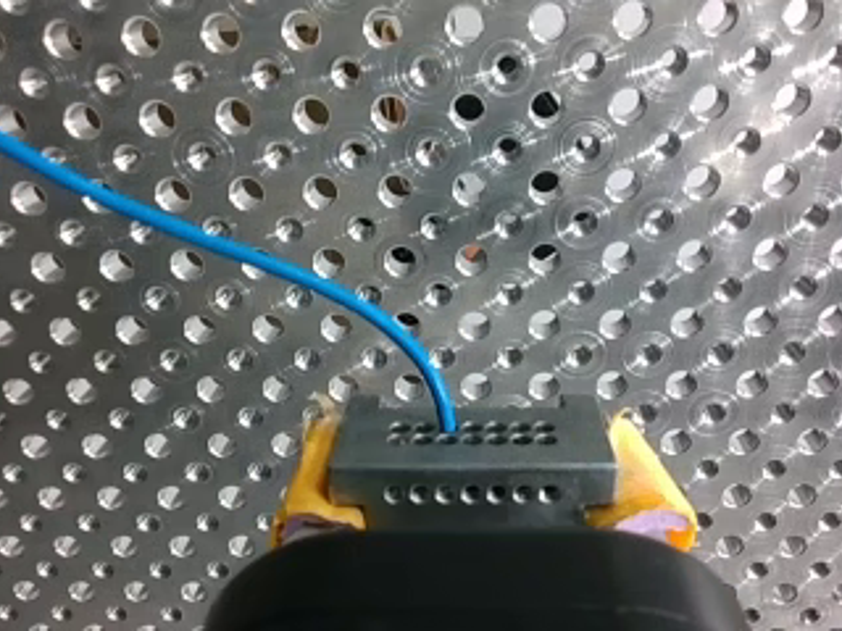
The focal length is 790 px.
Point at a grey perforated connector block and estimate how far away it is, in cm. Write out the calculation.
Location: (506, 474)
Endpoints: (330, 464), (614, 464)
Span in pixels = 614 - 330 = 284 px
Real span: about 4.0 cm
Depth = focal length * real span / span in pixels = 790 * 4.0 / 284 = 11.1 cm
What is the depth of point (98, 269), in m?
0.225
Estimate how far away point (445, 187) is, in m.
0.211
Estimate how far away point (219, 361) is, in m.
0.236
